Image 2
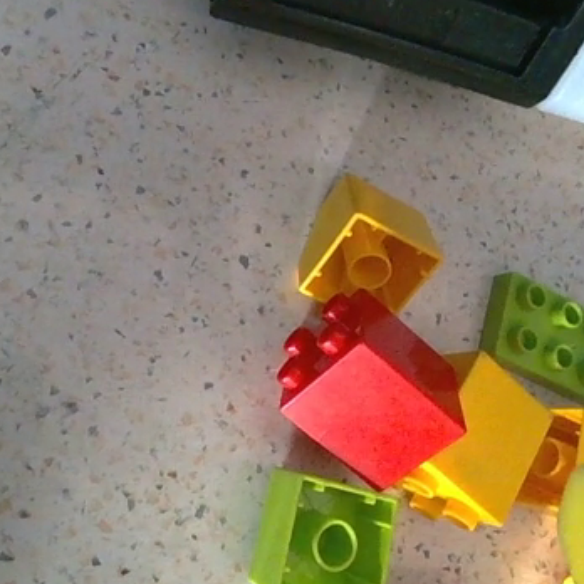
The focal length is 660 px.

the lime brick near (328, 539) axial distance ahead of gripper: 56 mm
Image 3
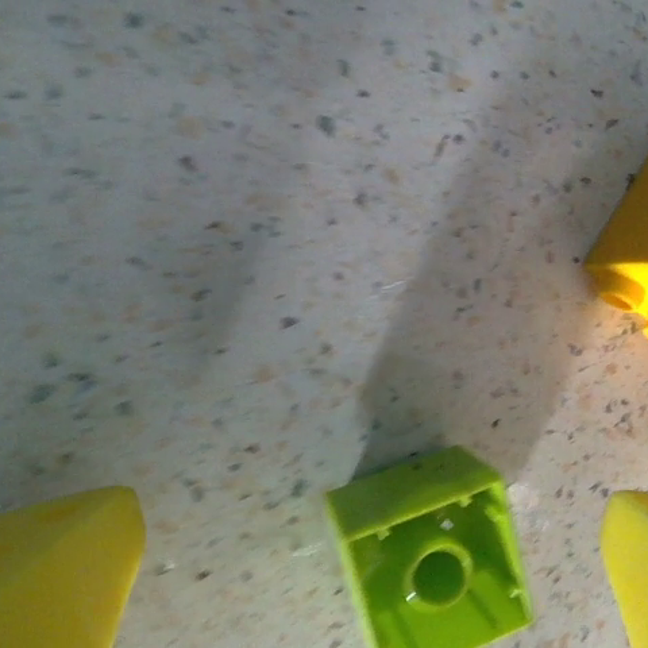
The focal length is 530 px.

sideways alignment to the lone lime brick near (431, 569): Right 12 mm
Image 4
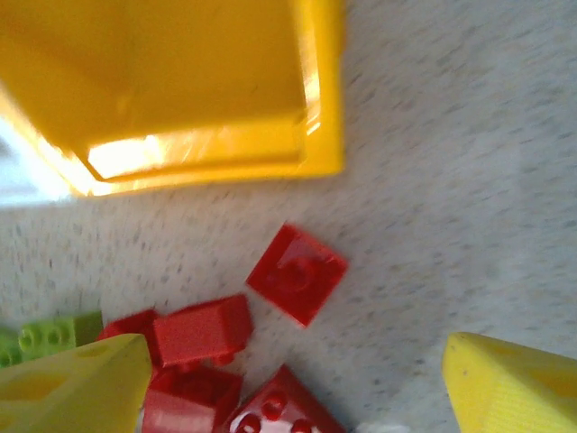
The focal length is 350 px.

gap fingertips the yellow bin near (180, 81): 147 mm
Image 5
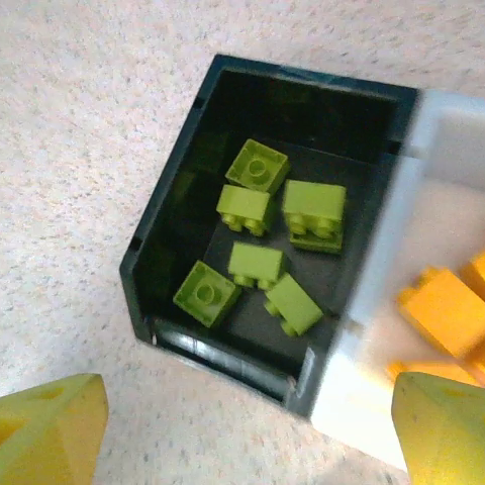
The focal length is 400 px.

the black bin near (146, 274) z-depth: 228 mm
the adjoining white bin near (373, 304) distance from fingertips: 104 mm
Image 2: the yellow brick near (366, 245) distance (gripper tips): 115 mm
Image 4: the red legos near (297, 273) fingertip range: 53 mm
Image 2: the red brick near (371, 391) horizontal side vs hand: Right
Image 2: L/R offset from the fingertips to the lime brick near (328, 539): Right 25 mm
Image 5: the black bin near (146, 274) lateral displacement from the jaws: Left 58 mm
